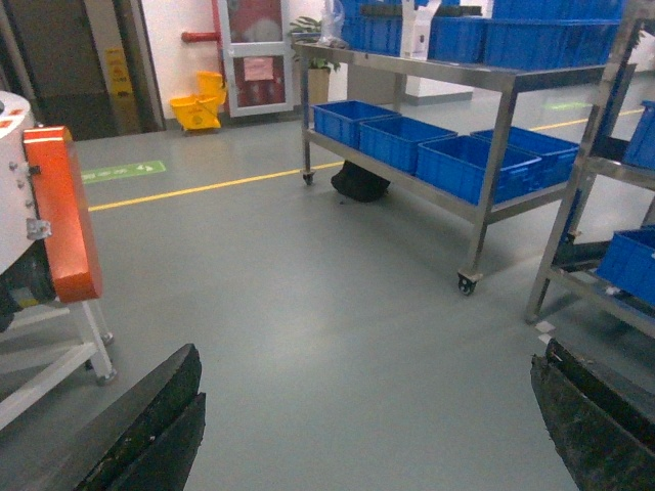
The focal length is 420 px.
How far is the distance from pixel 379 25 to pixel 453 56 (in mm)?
437

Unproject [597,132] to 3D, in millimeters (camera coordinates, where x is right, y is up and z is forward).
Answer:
(789, 376, 1244)

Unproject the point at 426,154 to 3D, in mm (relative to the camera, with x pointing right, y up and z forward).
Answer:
(400, 453, 1846)

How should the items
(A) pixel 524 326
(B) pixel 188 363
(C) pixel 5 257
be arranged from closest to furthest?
(B) pixel 188 363 < (C) pixel 5 257 < (A) pixel 524 326

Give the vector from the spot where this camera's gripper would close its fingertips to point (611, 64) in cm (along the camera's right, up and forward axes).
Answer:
(76.5, 56.3, 105.6)

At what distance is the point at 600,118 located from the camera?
1220 millimetres

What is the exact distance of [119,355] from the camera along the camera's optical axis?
4.867 feet

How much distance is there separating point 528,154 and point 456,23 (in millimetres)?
647

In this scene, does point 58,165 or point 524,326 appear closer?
point 58,165

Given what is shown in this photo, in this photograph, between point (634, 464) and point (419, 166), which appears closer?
point (634, 464)

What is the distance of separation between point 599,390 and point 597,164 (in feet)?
4.70

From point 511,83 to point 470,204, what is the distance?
0.49m

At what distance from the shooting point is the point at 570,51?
1519 millimetres

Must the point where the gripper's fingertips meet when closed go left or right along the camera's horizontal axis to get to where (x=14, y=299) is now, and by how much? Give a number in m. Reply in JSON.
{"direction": "left", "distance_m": 0.781}

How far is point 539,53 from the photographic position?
153.9cm

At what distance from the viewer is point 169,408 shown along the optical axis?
3.28 inches

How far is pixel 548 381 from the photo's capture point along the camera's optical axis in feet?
0.33

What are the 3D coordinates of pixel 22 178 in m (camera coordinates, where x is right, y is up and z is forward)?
(-0.718, 0.178, 0.939)

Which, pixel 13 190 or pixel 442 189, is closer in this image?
pixel 13 190

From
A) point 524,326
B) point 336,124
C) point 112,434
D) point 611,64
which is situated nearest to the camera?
point 112,434

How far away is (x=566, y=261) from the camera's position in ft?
5.12

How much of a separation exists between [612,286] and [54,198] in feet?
5.70

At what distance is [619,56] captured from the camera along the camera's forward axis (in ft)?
3.74

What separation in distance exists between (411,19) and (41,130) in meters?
1.49

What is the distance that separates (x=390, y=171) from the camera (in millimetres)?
2054

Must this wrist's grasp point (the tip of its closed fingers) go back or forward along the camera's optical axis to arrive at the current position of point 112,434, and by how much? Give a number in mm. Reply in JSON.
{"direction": "back", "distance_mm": 30}

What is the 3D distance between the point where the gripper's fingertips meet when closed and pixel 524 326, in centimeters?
173.6
